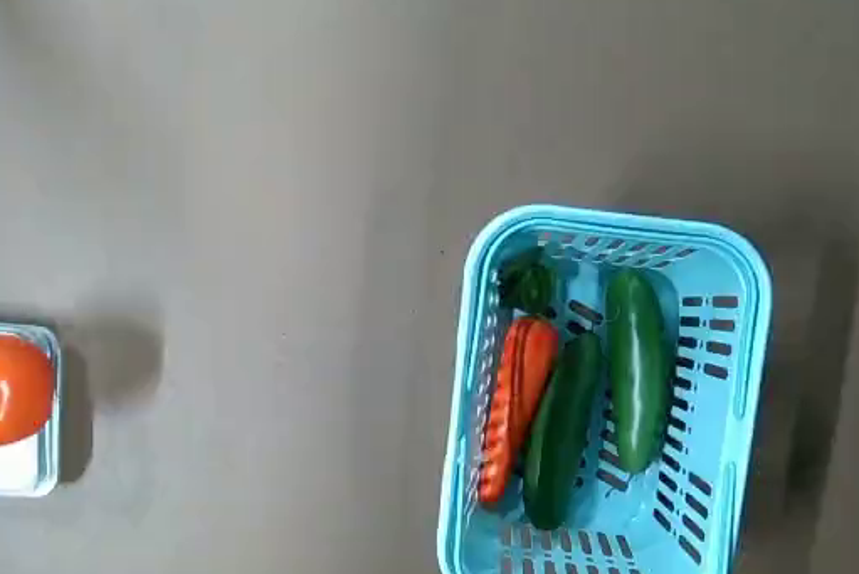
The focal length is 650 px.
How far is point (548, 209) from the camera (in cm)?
41.1
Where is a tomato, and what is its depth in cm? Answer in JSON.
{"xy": [2, 391], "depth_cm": 47.6}
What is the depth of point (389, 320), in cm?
56.8
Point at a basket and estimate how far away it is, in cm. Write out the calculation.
Position in the image: (616, 226)
Edges: (452, 404), (751, 437)
Apparent size = sqrt((751 - 452)^2 + (437 - 404)^2) = 301 px
Physical size ≈ 19.9 cm
Depth = focal length * physical size / apparent size = 650 * 19.9 / 301 = 43.0 cm
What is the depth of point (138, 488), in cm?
58.1
